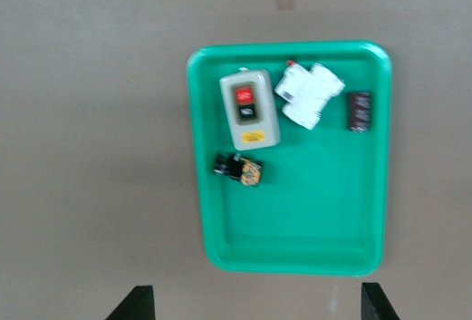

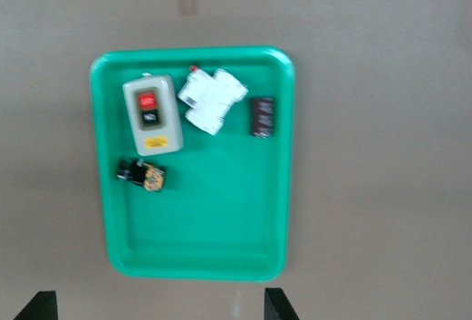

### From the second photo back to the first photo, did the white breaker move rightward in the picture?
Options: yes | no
yes

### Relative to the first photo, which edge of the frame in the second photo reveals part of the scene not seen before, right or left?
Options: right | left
right

